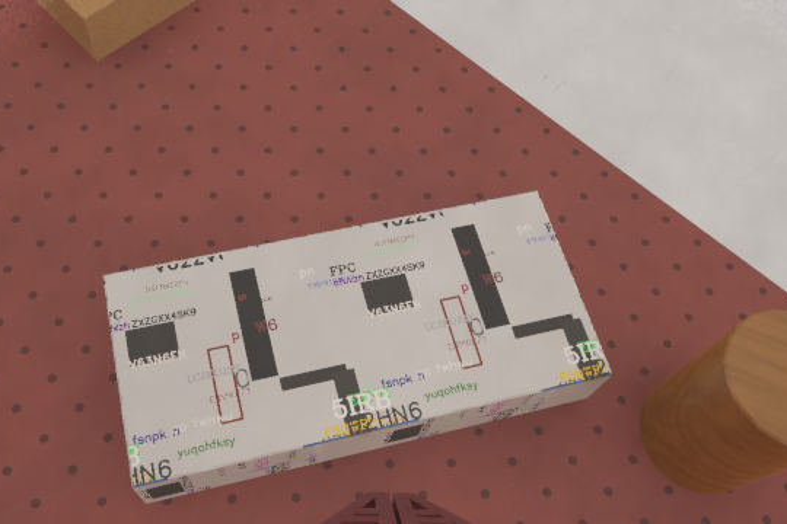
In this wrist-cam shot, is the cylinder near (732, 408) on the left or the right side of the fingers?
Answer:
Right, no doubt.
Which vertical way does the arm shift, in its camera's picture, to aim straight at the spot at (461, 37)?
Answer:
Move up in the image.
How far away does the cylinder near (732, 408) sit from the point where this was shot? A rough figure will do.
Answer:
Roughly 30 cm from the viewpoint.
